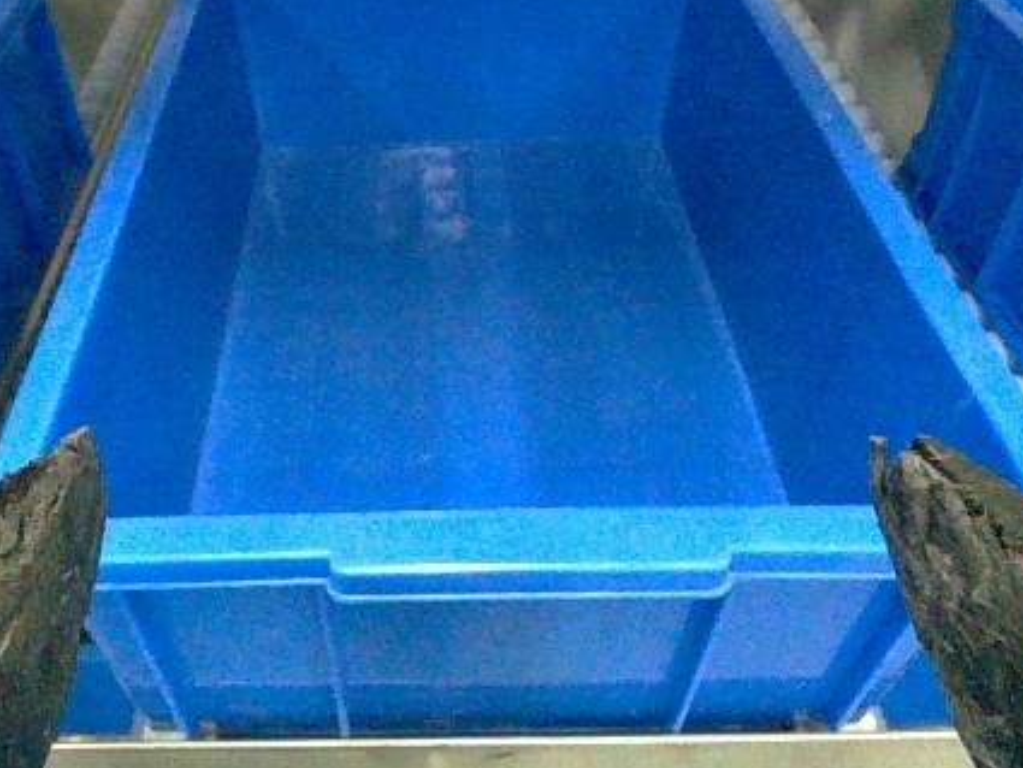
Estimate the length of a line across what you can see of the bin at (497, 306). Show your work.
Real size ≈ 35.2 cm
Opposite edges: (41, 341), (972, 319)
Size in pixels = √((972 - 41)² + (341 - 319)²) = 931 px
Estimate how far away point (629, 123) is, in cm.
76.4
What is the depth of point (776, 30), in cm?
55.2
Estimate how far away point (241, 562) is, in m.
0.304
